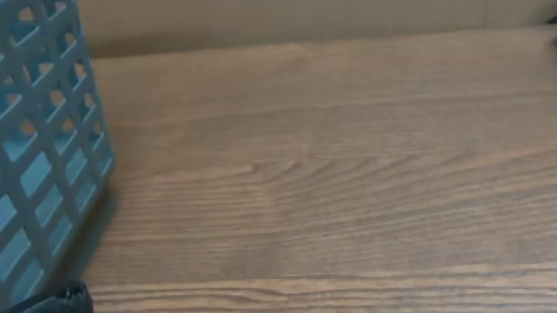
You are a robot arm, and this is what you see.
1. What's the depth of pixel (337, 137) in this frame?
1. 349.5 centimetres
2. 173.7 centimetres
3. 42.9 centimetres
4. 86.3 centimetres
3
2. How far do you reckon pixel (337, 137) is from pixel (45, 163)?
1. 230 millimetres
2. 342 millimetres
1
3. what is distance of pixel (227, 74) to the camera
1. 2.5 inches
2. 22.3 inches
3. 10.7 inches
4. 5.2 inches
2
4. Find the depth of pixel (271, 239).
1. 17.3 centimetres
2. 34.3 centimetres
2
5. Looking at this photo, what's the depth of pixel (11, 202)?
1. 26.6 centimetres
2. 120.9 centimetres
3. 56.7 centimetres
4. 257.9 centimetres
1
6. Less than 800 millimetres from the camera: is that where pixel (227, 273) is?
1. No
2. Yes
2
